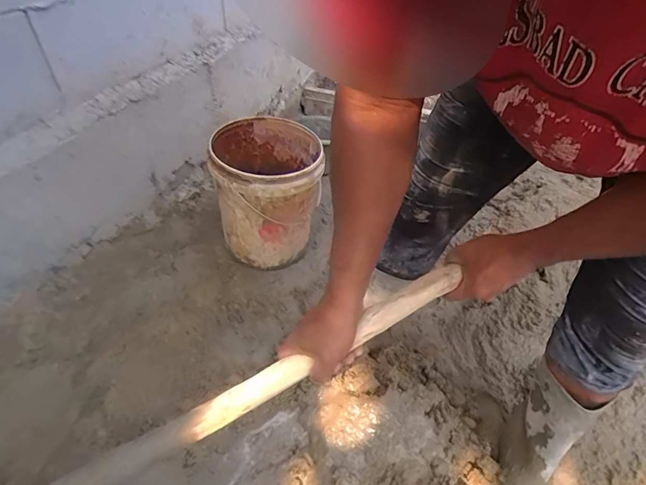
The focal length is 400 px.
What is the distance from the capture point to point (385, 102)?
1.356 ft

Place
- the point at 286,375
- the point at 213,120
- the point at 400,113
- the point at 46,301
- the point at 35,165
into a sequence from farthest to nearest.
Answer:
the point at 213,120 > the point at 46,301 > the point at 35,165 > the point at 286,375 > the point at 400,113

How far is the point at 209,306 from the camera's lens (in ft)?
3.561

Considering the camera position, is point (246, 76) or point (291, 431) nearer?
point (291, 431)

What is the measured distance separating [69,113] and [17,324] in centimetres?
48.7

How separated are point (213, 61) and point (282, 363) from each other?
1.066 m

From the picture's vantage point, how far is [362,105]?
41.0cm

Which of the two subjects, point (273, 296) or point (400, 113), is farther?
point (273, 296)

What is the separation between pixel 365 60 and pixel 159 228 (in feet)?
4.295

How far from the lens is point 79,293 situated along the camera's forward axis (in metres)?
1.021

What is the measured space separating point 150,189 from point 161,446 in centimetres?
87.2

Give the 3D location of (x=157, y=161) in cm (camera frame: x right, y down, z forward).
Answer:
(-48.2, -23.5, 117.6)

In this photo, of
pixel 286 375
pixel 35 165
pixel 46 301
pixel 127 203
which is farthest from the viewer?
pixel 127 203

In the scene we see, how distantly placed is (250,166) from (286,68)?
661mm

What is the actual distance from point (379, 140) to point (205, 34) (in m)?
1.021

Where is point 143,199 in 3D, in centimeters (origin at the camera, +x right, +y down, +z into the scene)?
(-52.5, -12.7, 117.8)

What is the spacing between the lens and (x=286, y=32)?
1589 millimetres

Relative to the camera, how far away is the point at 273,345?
103.9 cm

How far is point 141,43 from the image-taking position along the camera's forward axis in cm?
103.7

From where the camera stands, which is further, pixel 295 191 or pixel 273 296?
pixel 273 296

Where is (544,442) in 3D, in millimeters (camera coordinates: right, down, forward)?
(409, 370, 718)

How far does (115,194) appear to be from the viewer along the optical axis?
1.077 metres

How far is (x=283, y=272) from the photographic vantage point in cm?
120.8
